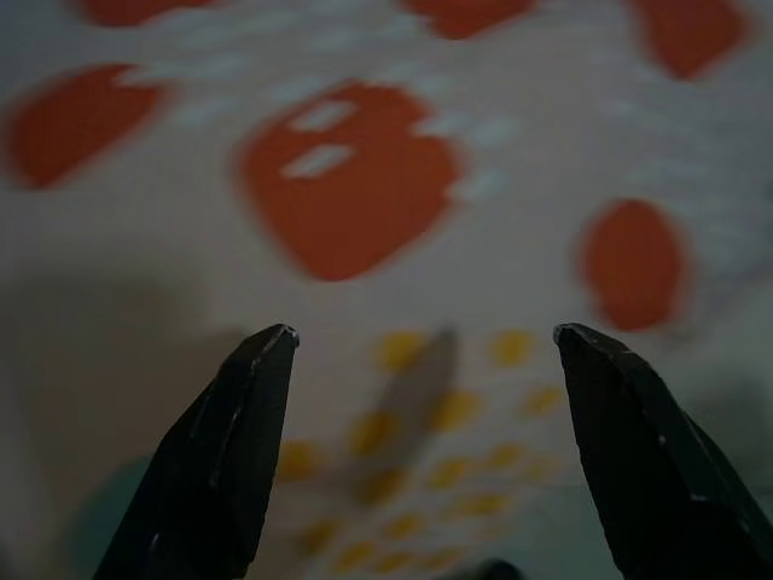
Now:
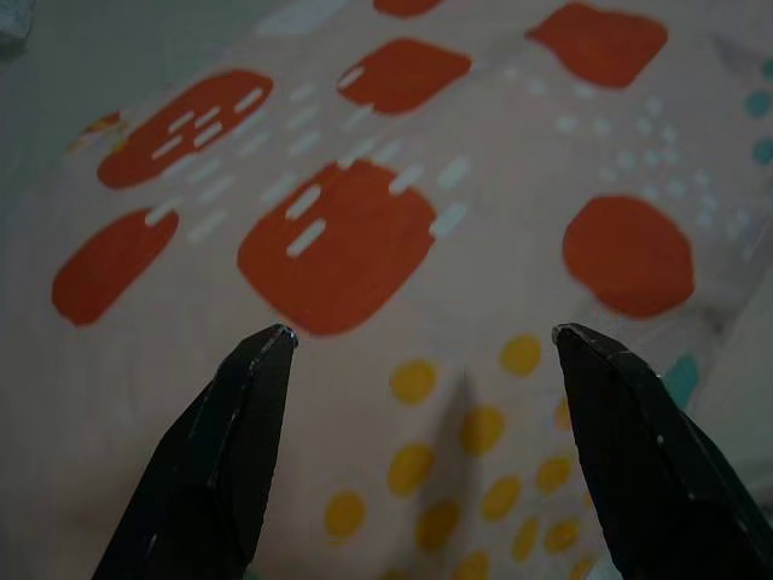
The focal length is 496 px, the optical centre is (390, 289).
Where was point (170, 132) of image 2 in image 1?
out of view
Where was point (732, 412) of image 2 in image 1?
hidden
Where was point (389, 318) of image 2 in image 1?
[386, 277]
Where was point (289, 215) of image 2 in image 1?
[298, 127]
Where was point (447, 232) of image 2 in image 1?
[468, 198]
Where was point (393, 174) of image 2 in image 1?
[422, 113]
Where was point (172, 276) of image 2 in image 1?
[148, 160]
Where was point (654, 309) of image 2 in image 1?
[636, 325]
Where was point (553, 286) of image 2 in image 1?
[556, 284]
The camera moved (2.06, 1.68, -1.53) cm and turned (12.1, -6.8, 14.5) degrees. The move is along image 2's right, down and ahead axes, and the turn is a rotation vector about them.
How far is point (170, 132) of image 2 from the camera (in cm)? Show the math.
Match in image 1: out of view, so can't triangulate
Depth ≈ 24.0 cm
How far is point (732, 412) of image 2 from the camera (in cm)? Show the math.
Match in image 1: hidden, so can't triangulate
Depth ≈ 26.2 cm
